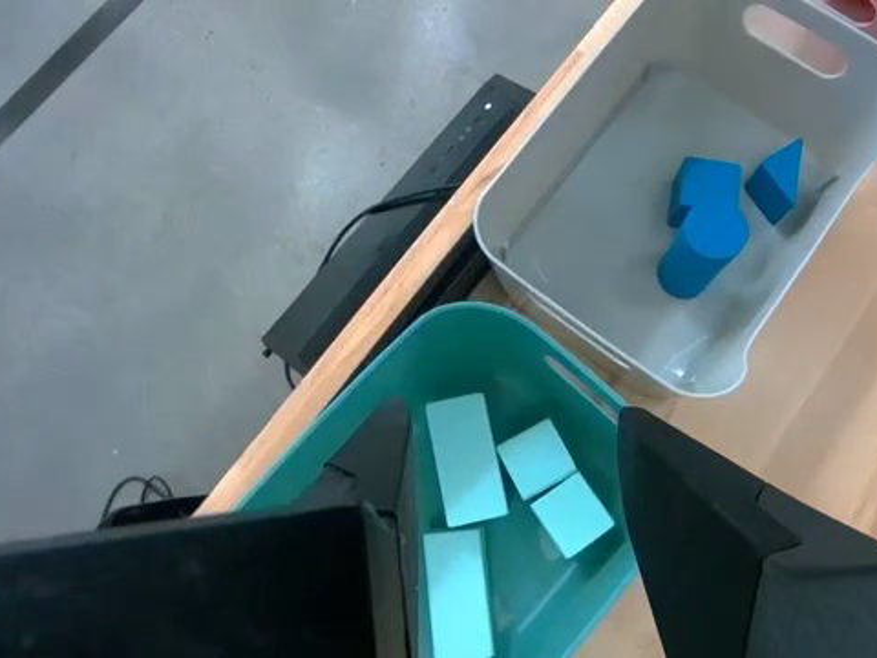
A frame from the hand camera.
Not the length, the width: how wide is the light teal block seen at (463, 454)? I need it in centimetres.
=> About 2.9 cm across.
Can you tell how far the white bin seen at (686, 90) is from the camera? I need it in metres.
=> 0.351 m.
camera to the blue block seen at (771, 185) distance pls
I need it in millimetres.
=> 314 mm from the camera.
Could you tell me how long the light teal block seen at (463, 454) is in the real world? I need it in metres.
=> I make the light teal block seen at (463, 454) about 0.058 m.
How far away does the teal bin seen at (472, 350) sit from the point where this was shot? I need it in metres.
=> I'd say 0.292 m.
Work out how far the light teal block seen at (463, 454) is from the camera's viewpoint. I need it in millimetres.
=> About 284 mm.
